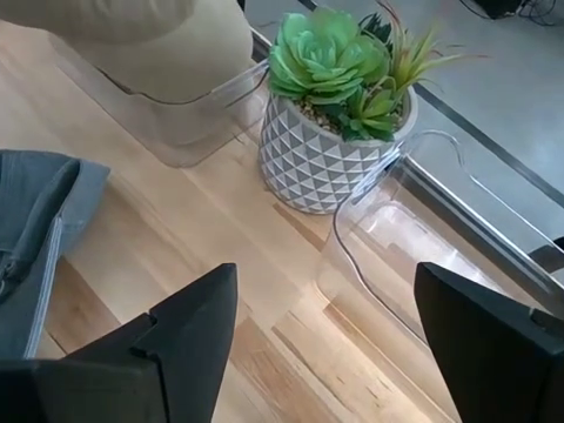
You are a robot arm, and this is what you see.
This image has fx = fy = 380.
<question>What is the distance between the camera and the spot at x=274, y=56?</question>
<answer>Roughly 11.8 inches from the viewpoint.</answer>
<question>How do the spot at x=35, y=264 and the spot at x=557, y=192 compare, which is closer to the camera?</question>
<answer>Looks like the spot at x=35, y=264.</answer>
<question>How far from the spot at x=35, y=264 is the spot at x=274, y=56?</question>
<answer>That's roughly 9.4 inches.</answer>
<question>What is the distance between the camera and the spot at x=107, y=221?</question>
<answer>Estimated at 14.5 inches.</answer>
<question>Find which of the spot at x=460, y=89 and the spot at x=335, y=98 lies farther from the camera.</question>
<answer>The farther one is the spot at x=460, y=89.</answer>
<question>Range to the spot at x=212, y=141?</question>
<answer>The camera is 17.1 inches from the spot at x=212, y=141.</answer>
